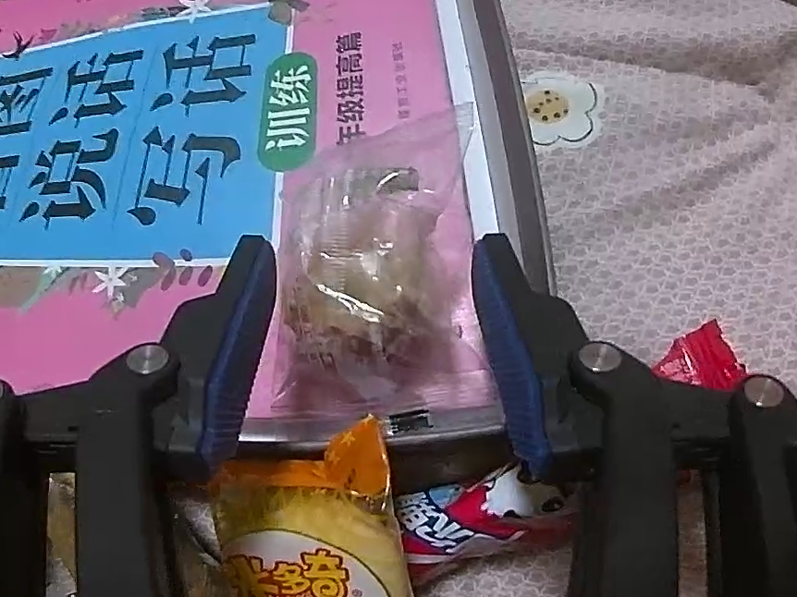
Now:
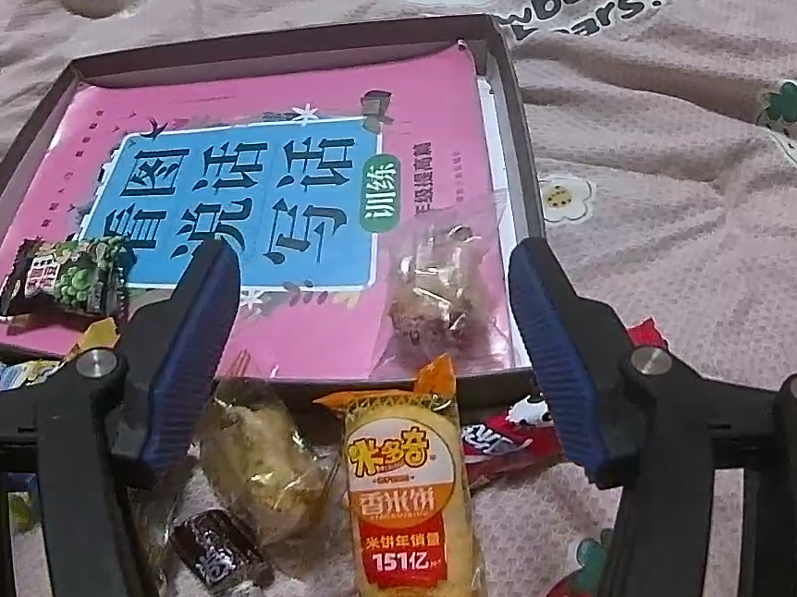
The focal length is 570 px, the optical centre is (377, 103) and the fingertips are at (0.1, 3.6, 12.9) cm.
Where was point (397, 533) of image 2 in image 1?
out of view
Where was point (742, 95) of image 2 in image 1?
out of view
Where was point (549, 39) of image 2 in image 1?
out of view
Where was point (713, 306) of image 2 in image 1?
[787, 278]
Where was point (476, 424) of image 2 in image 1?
[434, 510]
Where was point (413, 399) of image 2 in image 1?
[322, 490]
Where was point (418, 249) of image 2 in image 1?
[326, 215]
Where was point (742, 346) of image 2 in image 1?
out of view
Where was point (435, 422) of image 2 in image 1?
[356, 539]
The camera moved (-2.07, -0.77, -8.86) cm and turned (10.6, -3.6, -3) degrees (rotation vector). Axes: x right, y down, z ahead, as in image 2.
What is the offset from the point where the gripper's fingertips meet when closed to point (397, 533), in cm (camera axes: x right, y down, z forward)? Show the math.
Same point in image 1: out of view, so can't triangulate
Depth ≈ 13.3 cm
Right of the camera ≈ 0.6 cm
Down from the camera ≈ 12.7 cm
From the fingertips = (right, down, depth) − fingertips = (0.6, 12.7, 13.3) − (0.1, 3.6, 12.9) = (0.5, 9.1, 0.4) cm
If I closed now, would that point be between the fingertips? no
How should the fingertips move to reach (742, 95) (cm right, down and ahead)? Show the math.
Same point in image 1: out of view, so can't triangulate
Depth ≈ 26.5 cm
Right of the camera ≈ 20.0 cm
Down from the camera ≈ -0.4 cm
From the fingertips = (right, down, depth) − fingertips = (20.0, -0.4, 26.5) − (0.1, 3.6, 12.9) = (19.9, -4.0, 13.6) cm
If I closed now, would that point be between the fingertips? no
